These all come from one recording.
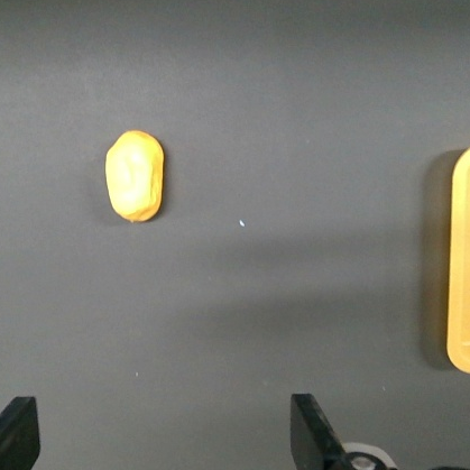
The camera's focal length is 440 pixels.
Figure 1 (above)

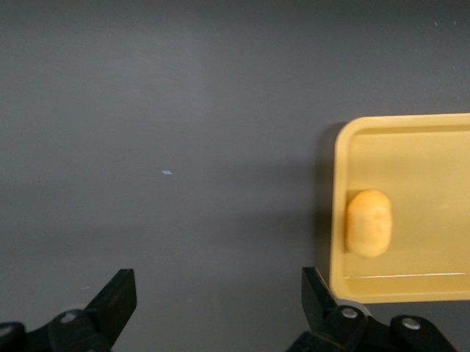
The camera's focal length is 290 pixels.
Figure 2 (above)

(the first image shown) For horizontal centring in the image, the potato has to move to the right.
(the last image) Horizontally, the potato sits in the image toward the right.
